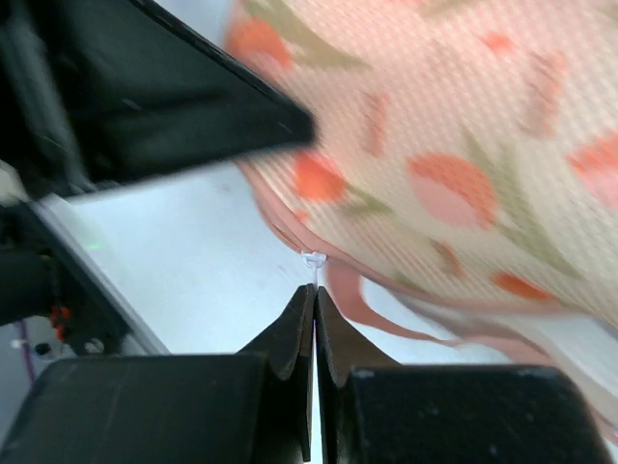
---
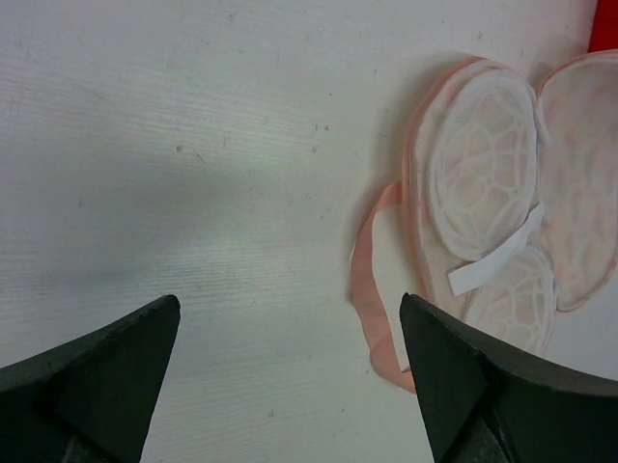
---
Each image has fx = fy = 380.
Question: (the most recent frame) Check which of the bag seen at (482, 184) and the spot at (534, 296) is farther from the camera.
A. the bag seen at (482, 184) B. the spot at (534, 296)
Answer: B

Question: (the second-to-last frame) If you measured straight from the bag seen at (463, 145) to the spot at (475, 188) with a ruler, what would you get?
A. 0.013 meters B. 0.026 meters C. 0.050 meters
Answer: A

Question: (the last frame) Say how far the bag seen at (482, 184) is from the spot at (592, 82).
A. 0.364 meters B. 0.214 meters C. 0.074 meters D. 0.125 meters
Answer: B

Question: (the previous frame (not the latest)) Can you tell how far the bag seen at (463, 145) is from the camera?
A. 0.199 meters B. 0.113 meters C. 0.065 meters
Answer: B

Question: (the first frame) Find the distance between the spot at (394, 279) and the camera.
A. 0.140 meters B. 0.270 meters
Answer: A

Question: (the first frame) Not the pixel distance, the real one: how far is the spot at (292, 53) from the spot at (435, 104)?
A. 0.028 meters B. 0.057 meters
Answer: B

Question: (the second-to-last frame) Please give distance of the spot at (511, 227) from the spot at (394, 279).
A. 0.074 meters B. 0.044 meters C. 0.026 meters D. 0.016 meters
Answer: B

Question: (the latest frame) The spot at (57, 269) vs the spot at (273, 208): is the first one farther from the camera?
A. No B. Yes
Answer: A

